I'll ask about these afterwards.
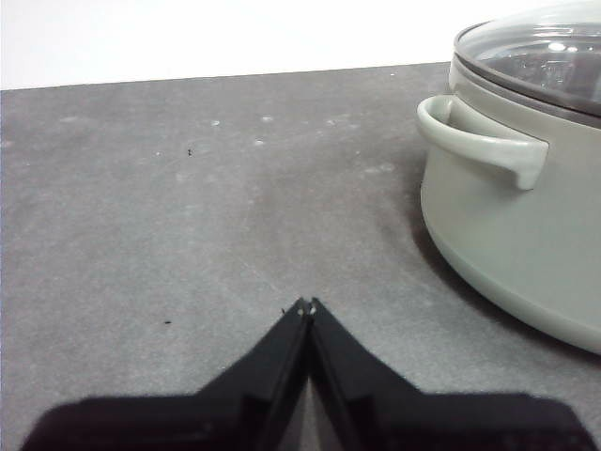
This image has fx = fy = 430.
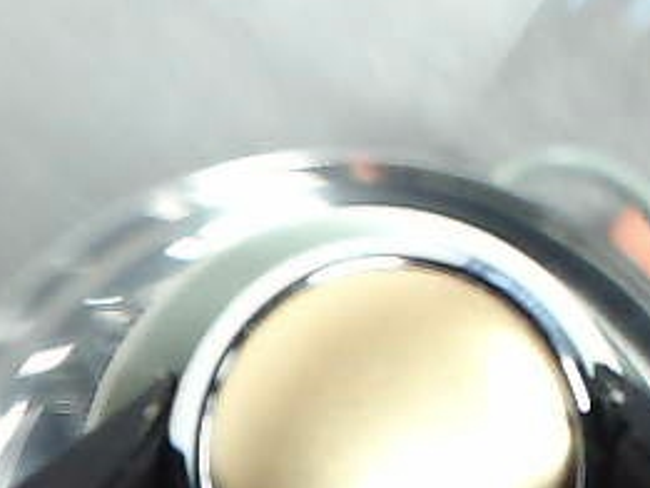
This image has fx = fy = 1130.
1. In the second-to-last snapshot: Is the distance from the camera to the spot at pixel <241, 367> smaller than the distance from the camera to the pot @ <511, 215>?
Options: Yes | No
Yes
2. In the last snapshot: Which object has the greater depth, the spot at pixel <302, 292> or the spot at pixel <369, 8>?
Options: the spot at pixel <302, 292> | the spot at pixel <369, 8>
the spot at pixel <369, 8>
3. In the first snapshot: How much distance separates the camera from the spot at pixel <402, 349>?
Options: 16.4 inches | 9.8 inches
9.8 inches
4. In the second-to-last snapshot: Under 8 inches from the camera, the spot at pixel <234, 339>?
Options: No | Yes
No
